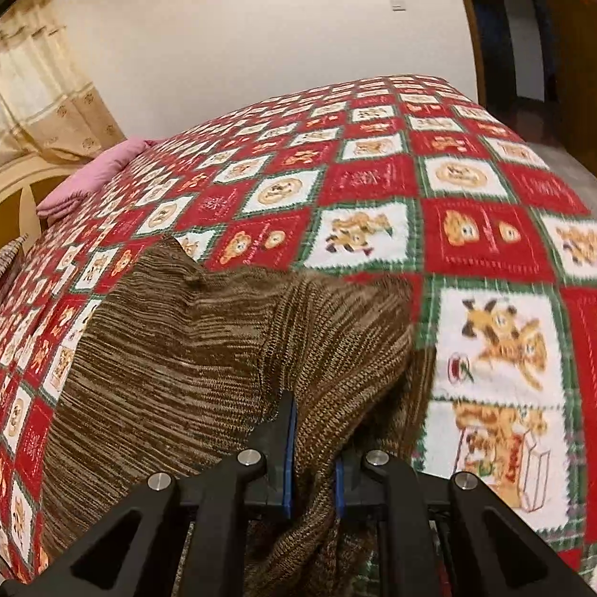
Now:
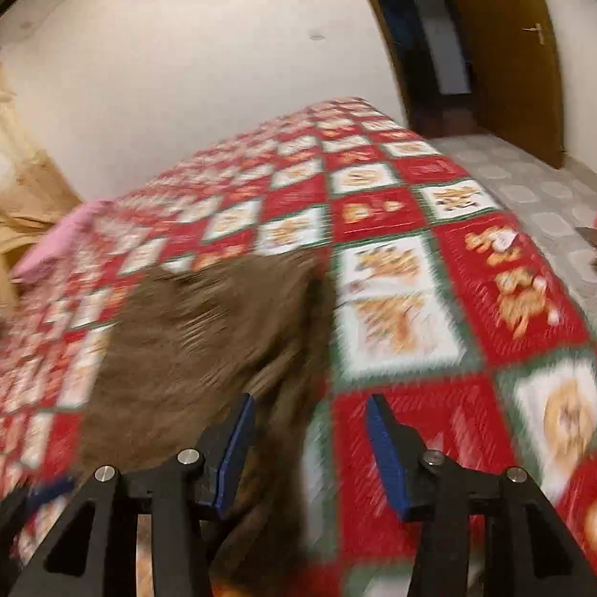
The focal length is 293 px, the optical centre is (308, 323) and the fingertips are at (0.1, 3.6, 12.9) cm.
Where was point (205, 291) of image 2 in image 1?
[227, 328]
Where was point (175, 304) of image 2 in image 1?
[175, 324]
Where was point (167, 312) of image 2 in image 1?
[163, 336]
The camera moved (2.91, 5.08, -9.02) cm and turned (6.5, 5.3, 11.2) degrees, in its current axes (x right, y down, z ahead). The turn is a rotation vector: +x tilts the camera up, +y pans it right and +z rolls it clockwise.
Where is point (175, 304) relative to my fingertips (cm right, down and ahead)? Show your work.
Same point in image 1: (175, 324)
Lens distortion: small
With the camera's turn undone = (175, 324) rotated by (-6.5, -5.3, -11.2) degrees = (145, 388)
Disparity in y = 388 - 304 = 84 px
Pixels from centre = 388 - 323 = 65 px
Depth = (focal length * move down - pixels from centre * move ahead) / disparity = (293 * 5.08 - 65 * (-9.02)) / 84 = (1488.44 - (-586.3)) / 84 = 2074.74 / 84 = 24.7 cm
Right of the camera ≈ -12.1 cm
Down from the camera ≈ -1.8 cm
Offset = (right, down, depth) - fingertips = (-12.1, -1.8, 24.7) - (0.1, 3.6, 12.9) = (-12.2, -5.4, 11.8) cm
Between the fingers? no
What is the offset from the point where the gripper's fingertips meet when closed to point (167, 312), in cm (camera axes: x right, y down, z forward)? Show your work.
Same point in image 1: (163, 336)
Lens distortion: noticeable, but triangulation still works here
With the camera's turn undone = (163, 336) rotated by (-6.5, -5.3, -11.2) degrees = (134, 404)
Disparity in y = 404 - 312 = 92 px
Pixels from centre = 404 - 323 = 81 px
Depth = (focal length * move down - pixels from centre * move ahead) / disparity = (293 * 5.08 - 81 * (-9.02)) / 92 = (1488.44 - (-730.62)) / 92 = 2219.06 / 92 = 24.1 cm
Right of the camera ≈ -12.6 cm
Down from the camera ≈ -1.1 cm
Offset = (right, down, depth) - fingertips = (-12.6, -1.1, 24.1) - (0.1, 3.6, 12.9) = (-12.7, -4.7, 11.2) cm
Between the fingers? no
